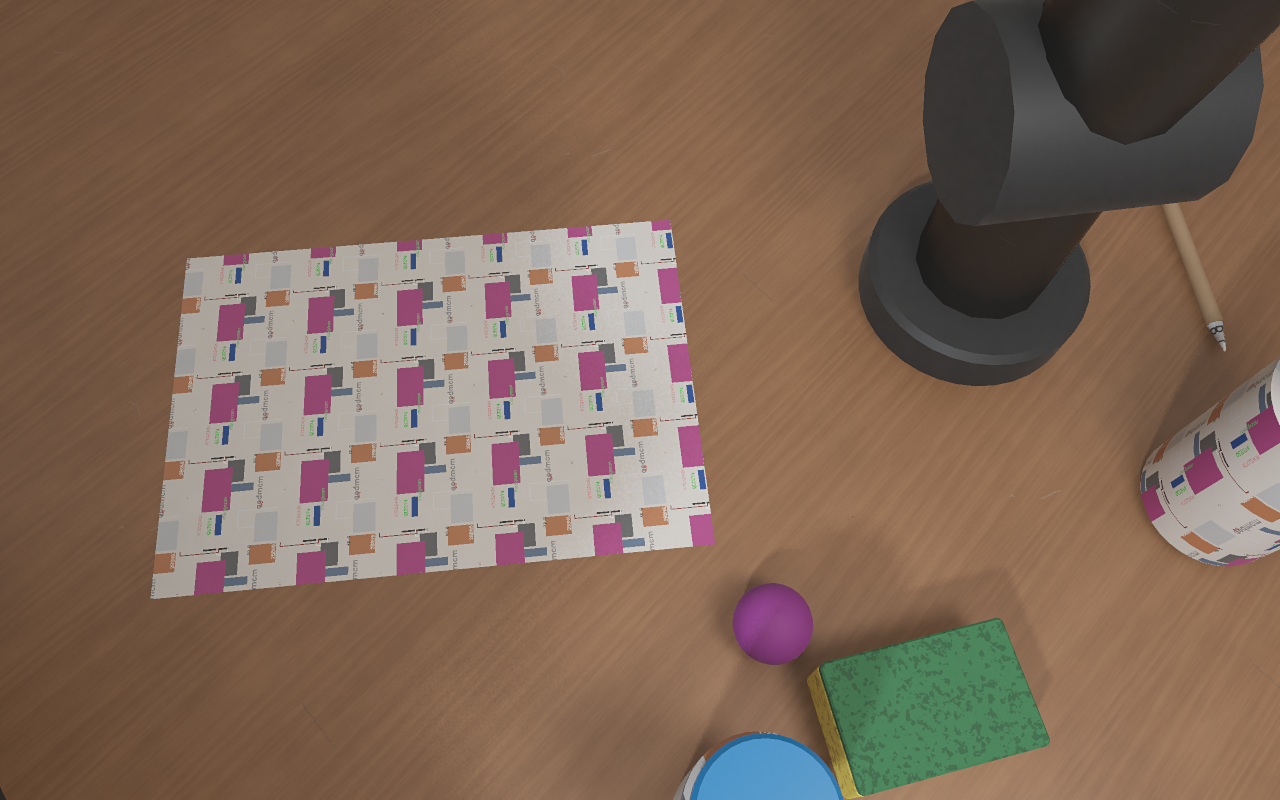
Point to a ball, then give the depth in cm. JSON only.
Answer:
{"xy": [772, 623], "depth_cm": 46.4}

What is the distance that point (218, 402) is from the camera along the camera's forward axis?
0.552 m

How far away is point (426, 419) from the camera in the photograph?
21.59 inches

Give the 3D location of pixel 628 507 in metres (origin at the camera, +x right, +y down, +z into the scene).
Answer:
(-0.006, 0.059, 0.528)

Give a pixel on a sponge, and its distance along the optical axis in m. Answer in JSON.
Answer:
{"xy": [925, 708], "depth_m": 0.446}

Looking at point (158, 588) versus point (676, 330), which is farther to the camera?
point (676, 330)

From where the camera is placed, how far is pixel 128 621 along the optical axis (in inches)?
19.69

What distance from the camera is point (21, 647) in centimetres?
49.4

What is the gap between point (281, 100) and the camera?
0.643 meters

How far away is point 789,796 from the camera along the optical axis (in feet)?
1.125

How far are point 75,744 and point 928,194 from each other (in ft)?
1.781

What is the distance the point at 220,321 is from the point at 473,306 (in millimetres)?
149

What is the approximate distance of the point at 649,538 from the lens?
521 mm

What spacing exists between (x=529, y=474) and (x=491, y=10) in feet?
1.140

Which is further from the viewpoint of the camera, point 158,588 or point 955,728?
point 158,588

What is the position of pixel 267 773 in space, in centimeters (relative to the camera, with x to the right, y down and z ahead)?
(-18.1, 18.1, 47.0)

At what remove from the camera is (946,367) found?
1.784ft

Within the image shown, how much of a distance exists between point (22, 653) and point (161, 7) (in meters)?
0.444

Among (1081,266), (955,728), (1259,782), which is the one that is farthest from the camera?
(1081,266)
